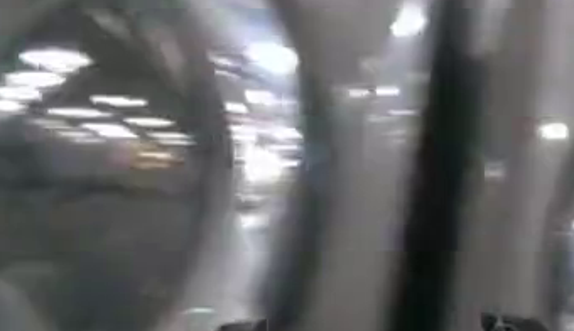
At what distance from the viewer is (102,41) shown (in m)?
0.622

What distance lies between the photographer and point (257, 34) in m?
0.567

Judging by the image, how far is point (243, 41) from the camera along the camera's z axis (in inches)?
22.51

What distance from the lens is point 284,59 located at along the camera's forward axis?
1.873ft
